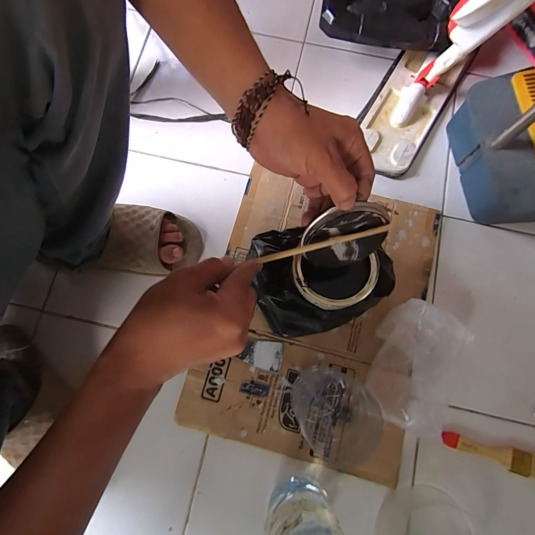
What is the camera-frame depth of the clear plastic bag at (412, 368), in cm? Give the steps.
Edges: (434, 306), (394, 424)
Actual size across the view ≈ 17.9 cm
Apparent size = √((434 − 394)² + (424 − 306)²) = 125 px
Focal length ≈ 310 px
Depth = focal length × actual size ÷ apparent size = 310 × 17.9 ÷ 125 = 44.4 cm
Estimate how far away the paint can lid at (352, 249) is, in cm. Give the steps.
Edges: (300, 242), (389, 222)
Actual size across the view ≈ 8.7 cm
Apparent size = √((389 − 300)² + (242 − 222)²) = 91 px
Depth = focal length × actual size ÷ apparent size = 310 × 8.7 ÷ 91 = 29.6 cm
